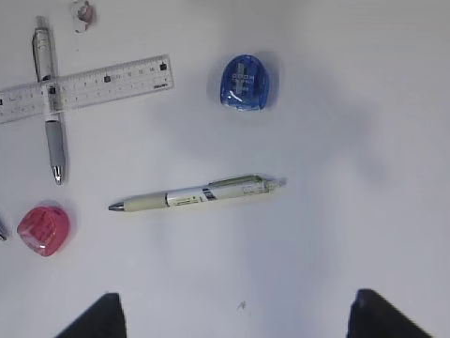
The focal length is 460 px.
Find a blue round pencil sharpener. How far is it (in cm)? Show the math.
Position in the image: (246, 79)
Edges: (244, 54), (244, 110)
Size in pixels = 110 - 54 = 56 px
Actual size ≈ 4.2 cm
Distance = focal length × actual size / size in pixels = 460 × 4.2 / 56 = 34.5 cm
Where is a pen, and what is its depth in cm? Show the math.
Position in the image: (249, 185)
Edges: (110, 205), (284, 180)
Size in pixels = √((284 - 110)² + (205 - 180)²) = 176 px
Actual size ≈ 14.9 cm
Distance = focal length × actual size / size in pixels = 460 × 14.9 / 176 = 38.9 cm
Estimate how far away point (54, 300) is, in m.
0.413
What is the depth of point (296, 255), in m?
0.362
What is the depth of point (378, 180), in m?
0.348
